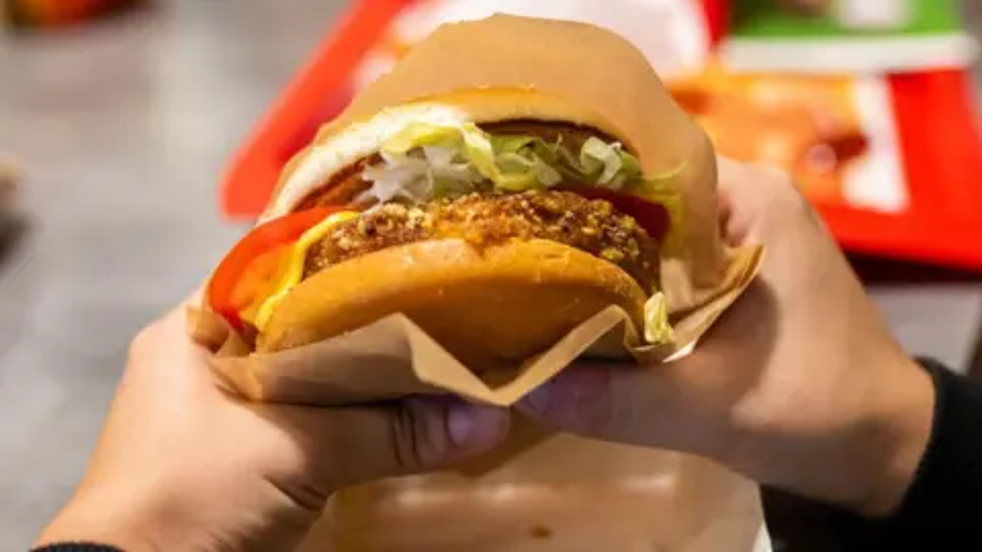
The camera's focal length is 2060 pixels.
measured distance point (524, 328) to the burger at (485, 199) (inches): 1.6
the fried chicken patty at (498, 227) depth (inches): 23.1
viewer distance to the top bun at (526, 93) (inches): 24.2
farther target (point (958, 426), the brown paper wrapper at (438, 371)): point (958, 426)
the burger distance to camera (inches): 23.8
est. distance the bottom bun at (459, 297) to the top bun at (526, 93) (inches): 2.9
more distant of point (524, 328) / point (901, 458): point (901, 458)
